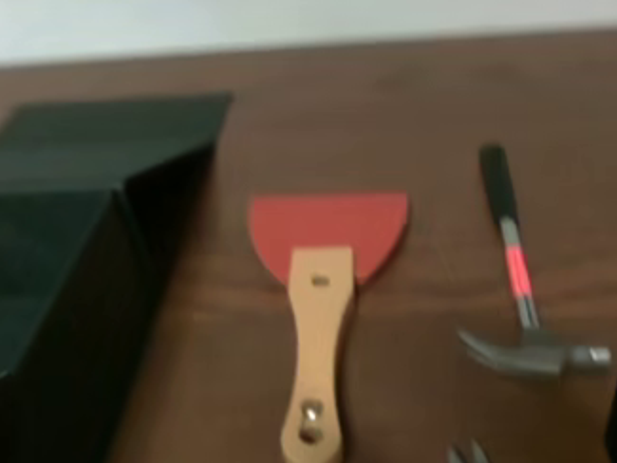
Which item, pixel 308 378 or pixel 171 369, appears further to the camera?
pixel 171 369

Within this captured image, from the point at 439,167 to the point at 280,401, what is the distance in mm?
201

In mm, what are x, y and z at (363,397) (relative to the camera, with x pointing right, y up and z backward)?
(25, -75, -284)

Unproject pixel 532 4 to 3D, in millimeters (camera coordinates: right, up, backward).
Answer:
(201, 204, -541)

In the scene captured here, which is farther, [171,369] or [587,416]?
[171,369]

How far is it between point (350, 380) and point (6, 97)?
445mm

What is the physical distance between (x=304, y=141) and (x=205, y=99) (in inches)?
4.45

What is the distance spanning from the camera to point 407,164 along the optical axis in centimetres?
41.9

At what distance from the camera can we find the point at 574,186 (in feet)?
1.257

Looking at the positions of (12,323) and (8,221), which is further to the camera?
(12,323)

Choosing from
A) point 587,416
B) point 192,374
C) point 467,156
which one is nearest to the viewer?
point 587,416

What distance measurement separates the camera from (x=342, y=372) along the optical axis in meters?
0.295

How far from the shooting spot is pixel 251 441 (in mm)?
274

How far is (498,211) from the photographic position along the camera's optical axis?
365mm

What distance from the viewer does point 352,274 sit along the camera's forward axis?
323mm

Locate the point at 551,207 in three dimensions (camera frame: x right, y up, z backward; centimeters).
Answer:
(14.6, 1.5, -37.0)

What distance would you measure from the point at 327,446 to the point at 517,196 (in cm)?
20.8

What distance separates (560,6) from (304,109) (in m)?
0.257

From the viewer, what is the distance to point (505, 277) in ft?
1.082

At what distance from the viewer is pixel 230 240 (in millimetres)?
379

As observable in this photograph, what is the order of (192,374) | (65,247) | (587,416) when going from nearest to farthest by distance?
(587,416) < (192,374) < (65,247)

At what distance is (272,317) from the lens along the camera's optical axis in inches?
12.84

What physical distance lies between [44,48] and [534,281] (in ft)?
1.714
